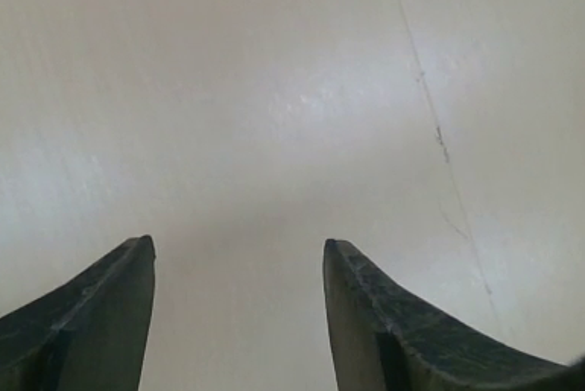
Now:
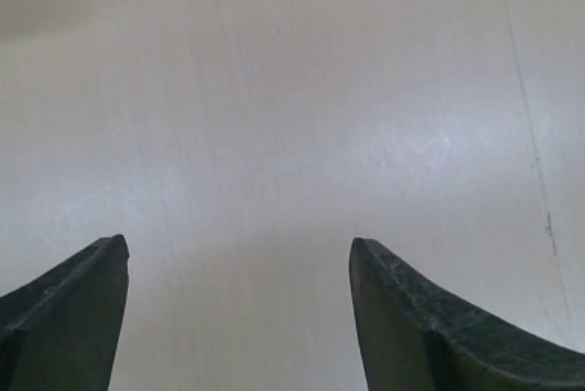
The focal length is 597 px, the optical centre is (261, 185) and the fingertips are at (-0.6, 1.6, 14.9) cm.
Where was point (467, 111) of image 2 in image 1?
[354, 42]
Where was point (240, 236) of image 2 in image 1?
[154, 203]
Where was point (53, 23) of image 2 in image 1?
out of view
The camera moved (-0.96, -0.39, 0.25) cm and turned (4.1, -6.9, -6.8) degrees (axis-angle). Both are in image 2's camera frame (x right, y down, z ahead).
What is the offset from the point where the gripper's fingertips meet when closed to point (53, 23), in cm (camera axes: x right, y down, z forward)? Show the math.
In image 1: out of view, so can't triangulate
Depth by eye ≈ 27.6 cm
Right of the camera = (x − centre x) × depth ÷ focal length = (53 − 261) × 27.6 ÷ 597 = -9.6 cm
Down from the camera = (y − centre y) × depth ÷ focal length = (23 − 185) × 27.6 ÷ 597 = -7.5 cm
From the fingertips = (right, down, depth) − fingertips = (-9.6, -7.5, 27.6) − (-0.6, 1.6, 14.9) = (-9.0, -9.1, 12.7) cm
Between the fingers? no
